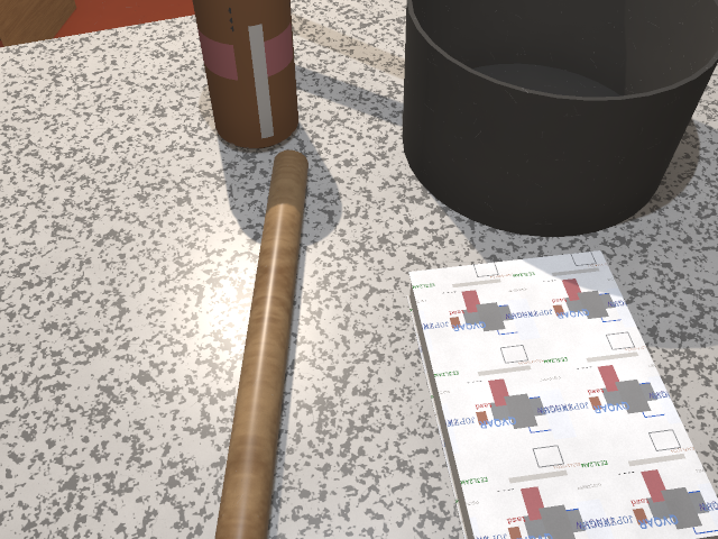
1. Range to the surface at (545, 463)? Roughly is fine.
15 in.
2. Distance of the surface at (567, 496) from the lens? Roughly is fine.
Approximately 14 in.
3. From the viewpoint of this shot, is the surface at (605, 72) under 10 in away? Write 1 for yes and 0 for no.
0
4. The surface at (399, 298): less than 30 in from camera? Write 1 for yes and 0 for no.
1
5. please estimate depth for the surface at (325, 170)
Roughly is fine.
Roughly 21 in from the viewpoint.
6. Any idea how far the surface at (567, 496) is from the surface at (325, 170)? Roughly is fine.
I get 11 in.
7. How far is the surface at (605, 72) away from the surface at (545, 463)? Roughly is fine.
roughly 14 in
